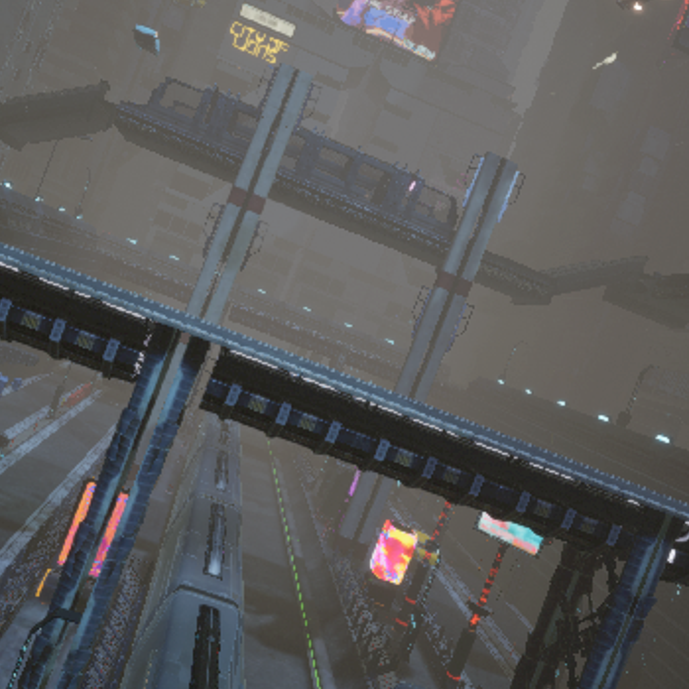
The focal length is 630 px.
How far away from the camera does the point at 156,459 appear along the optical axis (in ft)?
50.0

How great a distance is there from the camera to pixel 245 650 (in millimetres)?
27600

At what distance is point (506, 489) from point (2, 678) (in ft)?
51.8

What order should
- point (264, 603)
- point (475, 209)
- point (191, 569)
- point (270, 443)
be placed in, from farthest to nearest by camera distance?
point (270, 443), point (475, 209), point (264, 603), point (191, 569)

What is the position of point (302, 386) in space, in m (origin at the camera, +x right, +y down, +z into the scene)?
(-1.11, 1.01, 15.54)

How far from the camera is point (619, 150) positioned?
258ft

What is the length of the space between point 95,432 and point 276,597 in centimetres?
1949

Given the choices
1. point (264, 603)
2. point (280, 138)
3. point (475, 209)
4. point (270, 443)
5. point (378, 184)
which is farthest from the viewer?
point (270, 443)

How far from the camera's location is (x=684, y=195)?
73162 millimetres

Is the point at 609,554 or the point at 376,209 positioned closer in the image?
the point at 609,554

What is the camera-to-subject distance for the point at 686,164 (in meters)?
72.8

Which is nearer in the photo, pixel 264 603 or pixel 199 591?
pixel 199 591

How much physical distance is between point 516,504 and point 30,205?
35.7 metres

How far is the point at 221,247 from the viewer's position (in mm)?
37731

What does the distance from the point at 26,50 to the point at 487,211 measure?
50.7 meters

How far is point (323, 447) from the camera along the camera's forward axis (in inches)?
636

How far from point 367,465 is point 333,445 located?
3.25ft

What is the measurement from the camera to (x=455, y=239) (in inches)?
1588

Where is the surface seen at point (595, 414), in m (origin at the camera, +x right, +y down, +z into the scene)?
(27.66, 7.62, 73.31)

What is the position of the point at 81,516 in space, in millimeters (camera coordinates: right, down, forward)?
(-13029, 8423, 30373)

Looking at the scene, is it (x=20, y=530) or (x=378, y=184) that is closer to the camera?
(x=20, y=530)

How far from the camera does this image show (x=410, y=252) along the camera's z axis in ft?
146

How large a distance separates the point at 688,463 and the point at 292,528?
945 inches
